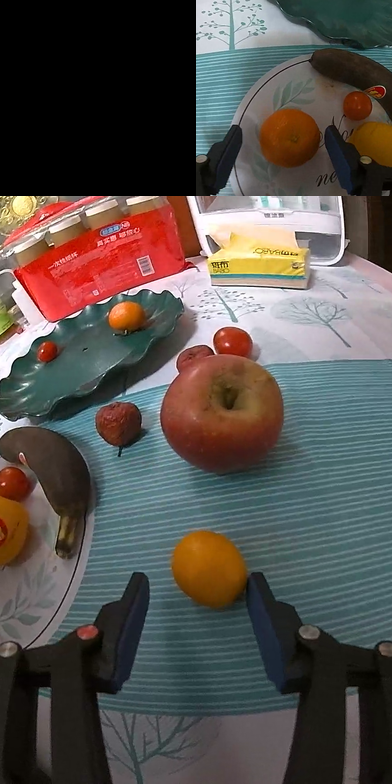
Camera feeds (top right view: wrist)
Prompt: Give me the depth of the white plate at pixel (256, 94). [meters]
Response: About 0.144 m.

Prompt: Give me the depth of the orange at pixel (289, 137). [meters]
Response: About 0.101 m.

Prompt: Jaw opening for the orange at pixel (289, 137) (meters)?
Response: About 0.045 m.

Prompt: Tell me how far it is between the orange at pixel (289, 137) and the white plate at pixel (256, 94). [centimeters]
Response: About 5.8 cm.

